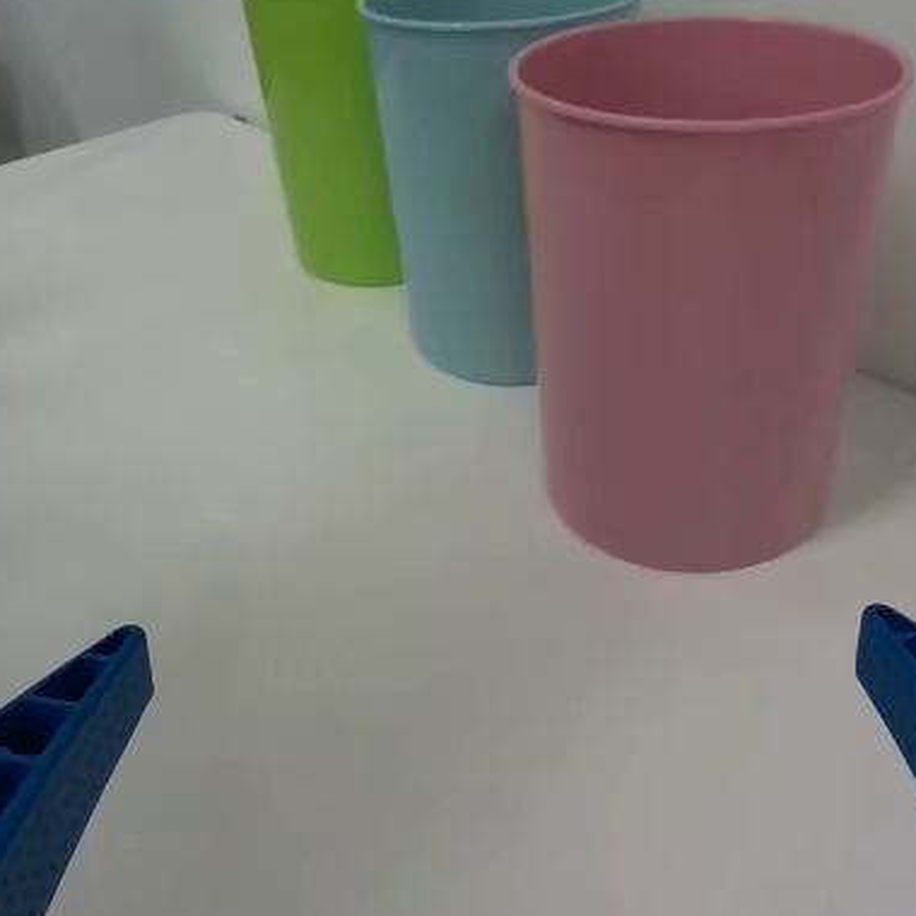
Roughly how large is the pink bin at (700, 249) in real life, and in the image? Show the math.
Real span ≈ 26.6 cm
Edges: (709, 20), (729, 567)
Apparent span = √((729 − 709)² + (567 − 20)²) = 547 px
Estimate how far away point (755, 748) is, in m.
0.374
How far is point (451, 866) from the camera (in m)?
0.340
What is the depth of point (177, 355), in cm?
65.5
